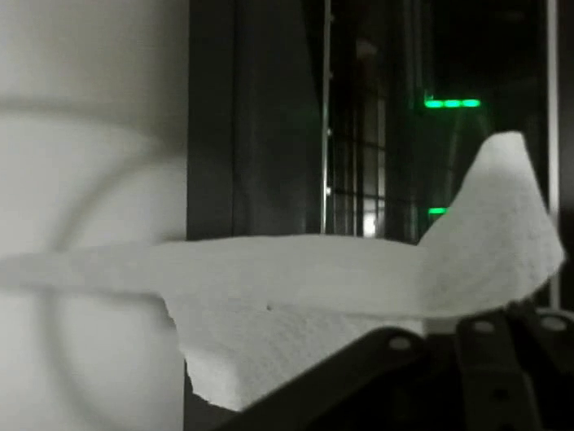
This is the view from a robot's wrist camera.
**Question:** Range to pixel (298, 399) in centimeters? Round it.
**Answer:** 10

**Question:** depth from camera for pixel (293, 211)
I need it in centimeters. Round it.
**Answer:** 26

**Question:** How far is pixel (343, 59) from where the picture was taken in centimeters? Round it.
**Answer:** 26

**Question:** Can you see whether pixel (562, 96) or pixel (73, 328) is farther from the camera?
**Answer:** pixel (73, 328)

**Question:** How far from the camera would you say pixel (355, 210) is in centimeters? Round it.
**Answer:** 26

